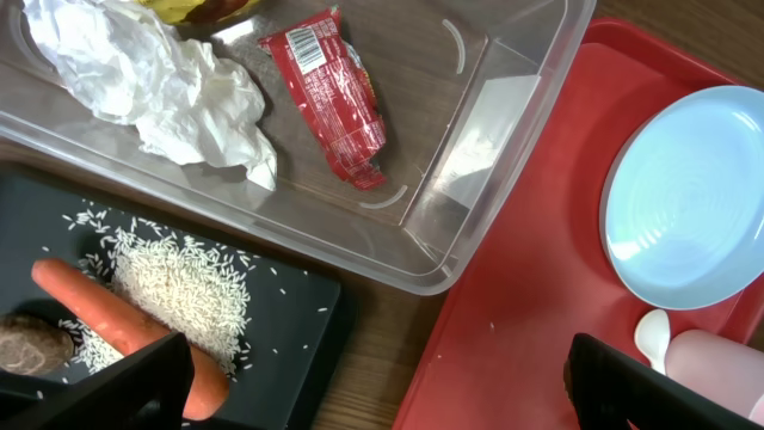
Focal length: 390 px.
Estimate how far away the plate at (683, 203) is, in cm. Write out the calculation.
Real size ≈ 17.8 cm
Opposite edges: (683, 98), (683, 308)
Size in the image = 308 − 98 = 210 px
Distance from the camera = focal length × real size ÷ size in the image = 390 × 17.8 ÷ 210 = 33.1 cm
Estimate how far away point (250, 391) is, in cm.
31.0
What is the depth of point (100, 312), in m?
0.257
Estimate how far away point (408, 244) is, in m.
0.267
